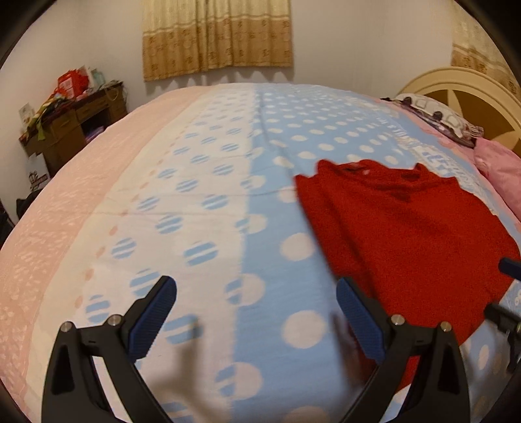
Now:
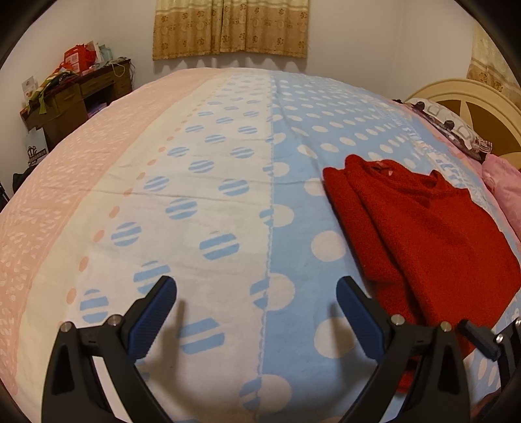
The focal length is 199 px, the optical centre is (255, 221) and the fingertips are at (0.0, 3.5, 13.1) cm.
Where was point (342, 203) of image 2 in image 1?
[311, 207]
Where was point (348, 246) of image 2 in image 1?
[316, 246]
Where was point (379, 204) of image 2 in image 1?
[347, 205]
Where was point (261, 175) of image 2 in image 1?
[239, 189]
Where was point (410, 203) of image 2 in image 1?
[385, 200]
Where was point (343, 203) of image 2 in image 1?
[312, 207]
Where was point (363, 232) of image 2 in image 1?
[330, 232]
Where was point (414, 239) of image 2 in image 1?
[386, 235]
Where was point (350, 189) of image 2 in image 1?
[319, 194]
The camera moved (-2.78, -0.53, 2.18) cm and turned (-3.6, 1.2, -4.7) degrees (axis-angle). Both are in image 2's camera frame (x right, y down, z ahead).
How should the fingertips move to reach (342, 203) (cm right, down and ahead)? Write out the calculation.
Match in image 1: (311, 207)
Lens distortion: too large to triangulate
Estimated depth ≈ 17.1 cm
Right of the camera ≈ 8.1 cm
Down from the camera ≈ -1.6 cm
Offset = (right, down, depth) - fingertips = (8.1, -1.6, 17.1) - (0.0, 3.5, 13.1) = (8.1, -5.1, 4.0) cm
Between the fingers? no
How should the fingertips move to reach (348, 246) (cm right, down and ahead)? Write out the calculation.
Match in image 1: (316, 246)
Lens distortion: too large to triangulate
Estimated depth ≈ 15.8 cm
Right of the camera ≈ 8.1 cm
Down from the camera ≈ 2.2 cm
Offset = (right, down, depth) - fingertips = (8.1, 2.2, 15.8) - (0.0, 3.5, 13.1) = (8.1, -1.3, 2.7) cm
Between the fingers? no
